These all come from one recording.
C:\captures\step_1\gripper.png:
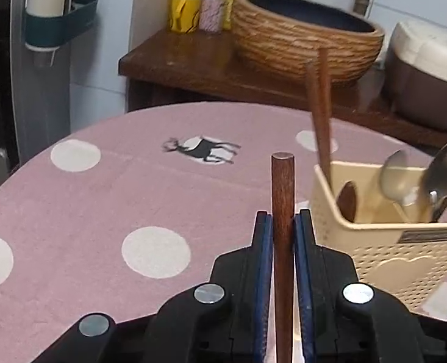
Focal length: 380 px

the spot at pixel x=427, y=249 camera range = 10 inches.
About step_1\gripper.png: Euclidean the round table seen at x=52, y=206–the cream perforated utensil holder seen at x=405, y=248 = 14 inches.
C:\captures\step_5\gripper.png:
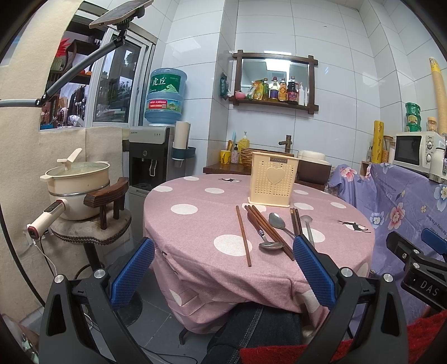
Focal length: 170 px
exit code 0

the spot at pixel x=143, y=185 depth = 43 inches.
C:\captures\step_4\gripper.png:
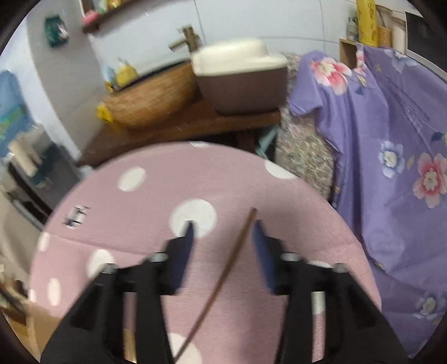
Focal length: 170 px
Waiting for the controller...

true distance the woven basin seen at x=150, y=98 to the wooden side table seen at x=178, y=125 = 5 inches.
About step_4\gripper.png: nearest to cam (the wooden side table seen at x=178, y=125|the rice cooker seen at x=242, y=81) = The rice cooker.
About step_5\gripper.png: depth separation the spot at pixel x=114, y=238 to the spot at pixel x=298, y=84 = 25 inches.
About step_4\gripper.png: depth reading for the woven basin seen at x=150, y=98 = 16 inches.
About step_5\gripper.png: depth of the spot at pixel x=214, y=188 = 26 inches.
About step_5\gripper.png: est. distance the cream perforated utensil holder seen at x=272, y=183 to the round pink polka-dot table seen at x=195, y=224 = 10 inches.
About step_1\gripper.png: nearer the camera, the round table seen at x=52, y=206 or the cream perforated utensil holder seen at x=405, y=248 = The cream perforated utensil holder.
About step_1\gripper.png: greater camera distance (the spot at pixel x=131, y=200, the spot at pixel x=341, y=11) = The spot at pixel x=341, y=11.
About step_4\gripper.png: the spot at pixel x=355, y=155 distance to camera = 14 inches.
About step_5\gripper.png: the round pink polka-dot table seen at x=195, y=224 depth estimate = 14 inches.
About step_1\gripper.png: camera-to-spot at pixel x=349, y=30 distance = 36 inches.
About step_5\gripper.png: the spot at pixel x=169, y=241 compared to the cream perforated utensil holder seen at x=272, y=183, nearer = The spot at pixel x=169, y=241.
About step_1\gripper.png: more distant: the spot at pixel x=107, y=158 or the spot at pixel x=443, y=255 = The spot at pixel x=107, y=158.
